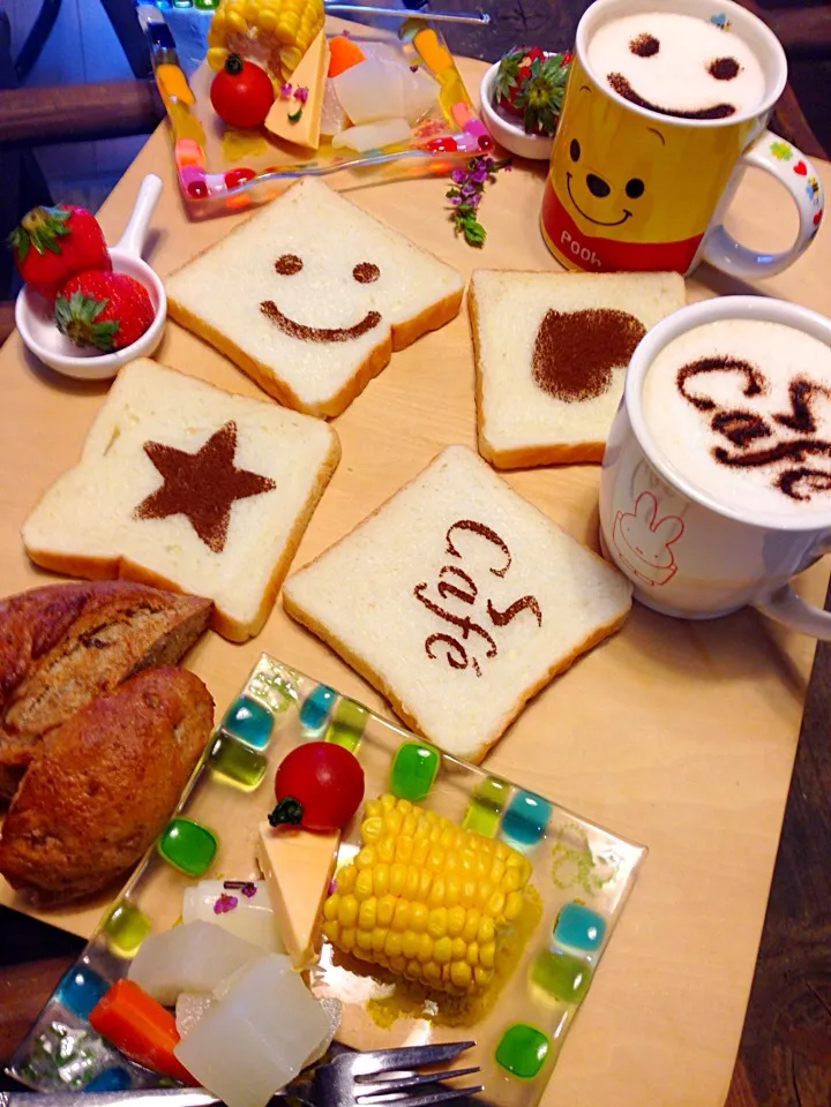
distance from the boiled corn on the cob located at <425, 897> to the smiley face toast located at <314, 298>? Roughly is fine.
294 mm
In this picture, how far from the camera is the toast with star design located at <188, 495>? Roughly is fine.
595 mm
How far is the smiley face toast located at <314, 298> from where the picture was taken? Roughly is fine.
652 mm
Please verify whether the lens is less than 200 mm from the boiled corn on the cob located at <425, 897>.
no
